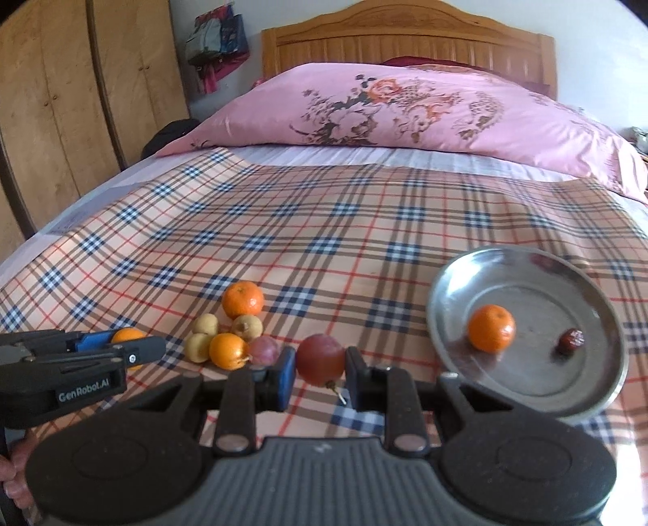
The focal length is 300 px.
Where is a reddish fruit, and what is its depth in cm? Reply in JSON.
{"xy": [320, 359], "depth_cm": 13.1}
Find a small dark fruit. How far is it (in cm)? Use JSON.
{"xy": [570, 342], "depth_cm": 20.2}
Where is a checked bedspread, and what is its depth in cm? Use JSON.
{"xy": [324, 227], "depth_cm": 41.9}
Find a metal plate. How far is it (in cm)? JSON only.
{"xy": [527, 279], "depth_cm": 27.6}
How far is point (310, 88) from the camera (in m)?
0.73
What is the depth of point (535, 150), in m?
0.60
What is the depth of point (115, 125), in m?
1.44
